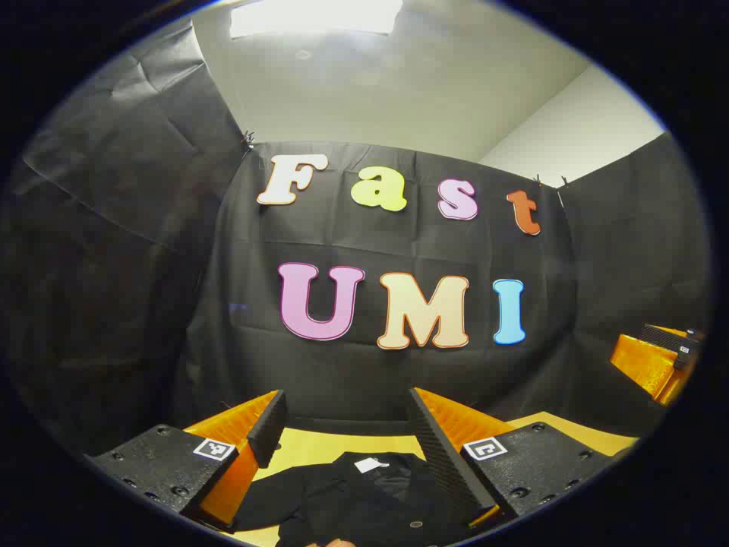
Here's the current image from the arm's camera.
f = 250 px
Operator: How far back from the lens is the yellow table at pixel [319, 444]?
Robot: 18.8 in
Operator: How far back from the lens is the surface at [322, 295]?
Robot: 32.1 in
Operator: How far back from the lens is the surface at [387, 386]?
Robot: 28.5 in
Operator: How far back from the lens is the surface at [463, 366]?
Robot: 29.1 in
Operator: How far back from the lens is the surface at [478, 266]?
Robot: 33.4 in
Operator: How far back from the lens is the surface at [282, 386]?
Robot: 28.5 in
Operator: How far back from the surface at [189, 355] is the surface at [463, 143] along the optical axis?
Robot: 53.9 in
